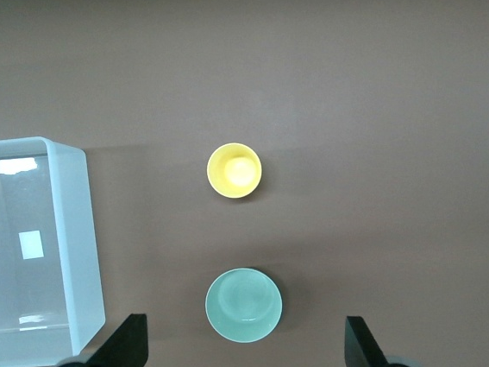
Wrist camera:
Q1. Going to the yellow cup and then back again, does the gripper move leftward first, in the camera's view?
A1. yes

Q2. Which sideways direction, right or left, would not bring the gripper nearer to the yellow cup as the camera sees it?
A2. right

